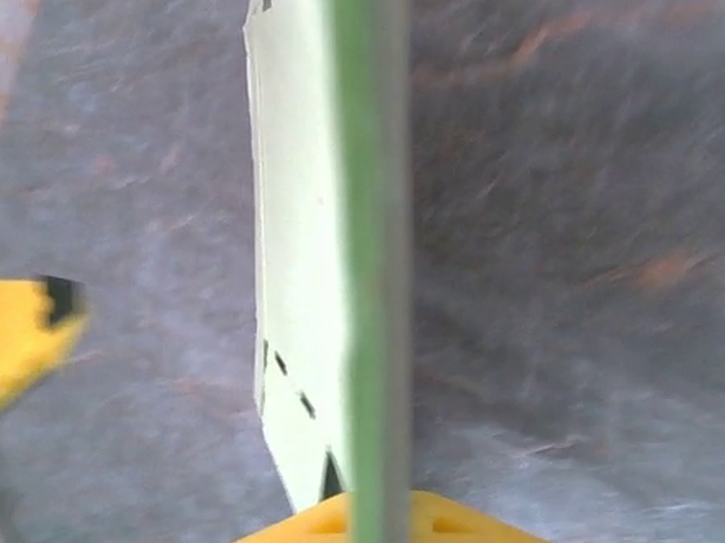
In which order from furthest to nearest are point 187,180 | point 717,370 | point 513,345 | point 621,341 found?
point 187,180 → point 513,345 → point 621,341 → point 717,370

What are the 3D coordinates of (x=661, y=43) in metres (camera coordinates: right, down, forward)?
(0.116, -0.088, 0.242)

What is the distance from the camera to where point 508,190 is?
27.3 cm

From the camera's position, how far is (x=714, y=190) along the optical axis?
0.736 feet

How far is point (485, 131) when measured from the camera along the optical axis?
0.283 metres

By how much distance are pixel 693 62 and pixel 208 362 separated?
28.5 centimetres

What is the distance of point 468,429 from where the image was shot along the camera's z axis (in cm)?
27.1

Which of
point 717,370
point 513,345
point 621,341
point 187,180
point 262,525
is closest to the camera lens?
point 717,370

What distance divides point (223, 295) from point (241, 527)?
0.127 metres

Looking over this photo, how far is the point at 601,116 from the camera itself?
25.2 cm

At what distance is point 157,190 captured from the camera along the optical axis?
16.49 inches

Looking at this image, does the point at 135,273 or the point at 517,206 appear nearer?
the point at 517,206

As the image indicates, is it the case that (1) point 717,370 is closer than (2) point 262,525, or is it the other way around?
(1) point 717,370

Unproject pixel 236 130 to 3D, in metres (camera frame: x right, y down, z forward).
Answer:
(-0.074, -0.083, 0.380)

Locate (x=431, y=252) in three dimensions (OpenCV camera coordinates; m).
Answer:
(0.032, -0.009, 0.292)

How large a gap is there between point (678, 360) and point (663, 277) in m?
0.031

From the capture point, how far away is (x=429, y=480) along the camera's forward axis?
0.279 meters

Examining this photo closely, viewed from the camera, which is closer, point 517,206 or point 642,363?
point 642,363

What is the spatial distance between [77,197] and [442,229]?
307 mm

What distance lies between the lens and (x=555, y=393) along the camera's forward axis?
250 mm

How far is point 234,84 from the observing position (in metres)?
0.386

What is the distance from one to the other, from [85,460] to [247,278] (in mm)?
185

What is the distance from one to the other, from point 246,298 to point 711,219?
0.772 feet
